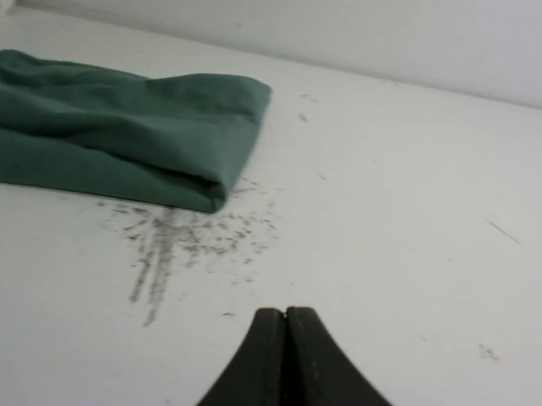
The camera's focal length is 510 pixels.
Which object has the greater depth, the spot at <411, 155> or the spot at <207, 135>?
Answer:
spot at <411, 155>
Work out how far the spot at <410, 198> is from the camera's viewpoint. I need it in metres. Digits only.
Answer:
0.381
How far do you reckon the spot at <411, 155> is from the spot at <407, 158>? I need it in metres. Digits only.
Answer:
0.008
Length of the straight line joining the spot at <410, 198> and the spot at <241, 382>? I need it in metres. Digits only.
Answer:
0.320
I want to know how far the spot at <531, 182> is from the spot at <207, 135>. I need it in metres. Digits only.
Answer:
0.278
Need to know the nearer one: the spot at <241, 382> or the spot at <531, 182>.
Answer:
spot at <241, 382>
